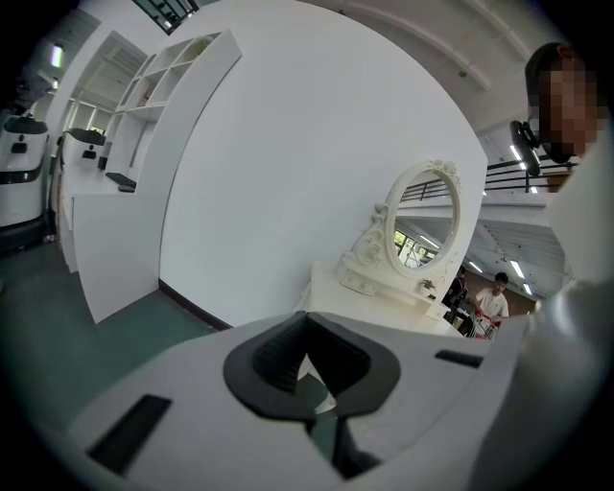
Operator: What depth does the camera see point (356, 116) at? A rough figure will do.
Robot: 59 cm
Operator: What depth does the camera see point (225, 124) at? A rough figure will do.
Robot: 62 cm
Operator: What depth does the camera see point (273, 193) at? A rough figure will do.
Robot: 68 cm
Operator: What depth does the camera see point (235, 264) at? A rough figure will do.
Robot: 74 cm
Operator: What depth does the camera see point (271, 198) at? A rough figure will do.
Robot: 69 cm
Operator: What depth does the camera see point (247, 258) at? A rough figure will do.
Robot: 74 cm
Operator: Report the depth value at point (425, 287). A rough figure will do.
Robot: 65 cm
